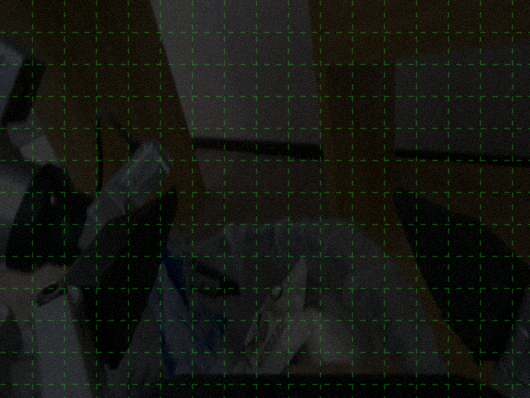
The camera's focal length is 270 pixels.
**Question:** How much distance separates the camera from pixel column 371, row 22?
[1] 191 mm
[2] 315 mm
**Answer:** [2]

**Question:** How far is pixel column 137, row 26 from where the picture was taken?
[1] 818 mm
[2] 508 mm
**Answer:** [1]

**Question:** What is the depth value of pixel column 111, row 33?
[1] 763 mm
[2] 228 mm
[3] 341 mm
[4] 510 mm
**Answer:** [1]

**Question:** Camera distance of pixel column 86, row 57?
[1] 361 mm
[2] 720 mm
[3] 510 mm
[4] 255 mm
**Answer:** [2]

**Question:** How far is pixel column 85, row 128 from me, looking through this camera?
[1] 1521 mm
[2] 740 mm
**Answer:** [2]

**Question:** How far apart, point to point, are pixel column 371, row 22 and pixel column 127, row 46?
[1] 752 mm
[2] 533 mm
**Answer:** [1]

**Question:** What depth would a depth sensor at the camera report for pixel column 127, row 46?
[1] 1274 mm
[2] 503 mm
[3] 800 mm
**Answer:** [3]

